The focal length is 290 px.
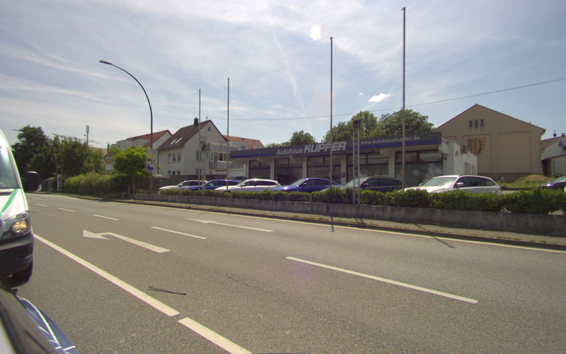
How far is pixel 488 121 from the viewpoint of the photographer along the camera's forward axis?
4545 cm

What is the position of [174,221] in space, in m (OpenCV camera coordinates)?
(-3.97, 1.68, 11.25)

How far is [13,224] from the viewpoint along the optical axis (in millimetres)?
4078

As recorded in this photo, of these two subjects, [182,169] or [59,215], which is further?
[182,169]

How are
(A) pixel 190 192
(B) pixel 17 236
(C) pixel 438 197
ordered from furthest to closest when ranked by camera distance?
(A) pixel 190 192
(C) pixel 438 197
(B) pixel 17 236

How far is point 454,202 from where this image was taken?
8.51 meters

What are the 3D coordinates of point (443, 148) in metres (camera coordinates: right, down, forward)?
(10.34, -1.64, 18.41)

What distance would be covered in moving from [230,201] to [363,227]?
8455 millimetres

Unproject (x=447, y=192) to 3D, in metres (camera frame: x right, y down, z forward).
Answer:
(6.05, 0.57, 10.50)

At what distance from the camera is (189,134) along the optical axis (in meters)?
49.7

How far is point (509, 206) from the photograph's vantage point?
306 inches

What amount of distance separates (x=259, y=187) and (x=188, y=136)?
34.0m

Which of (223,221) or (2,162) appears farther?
(223,221)

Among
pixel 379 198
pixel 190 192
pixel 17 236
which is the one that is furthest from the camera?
pixel 190 192

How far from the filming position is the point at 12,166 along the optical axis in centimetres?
483

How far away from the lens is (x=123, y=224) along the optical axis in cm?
1056

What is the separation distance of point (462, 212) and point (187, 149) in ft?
145

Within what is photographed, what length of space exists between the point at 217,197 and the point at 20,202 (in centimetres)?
1264

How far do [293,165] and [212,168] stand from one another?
69.4ft

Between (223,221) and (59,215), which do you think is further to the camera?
(59,215)

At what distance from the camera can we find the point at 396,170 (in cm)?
2199

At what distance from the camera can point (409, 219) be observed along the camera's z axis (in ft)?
30.5

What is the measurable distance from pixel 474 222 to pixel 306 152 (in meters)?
16.7
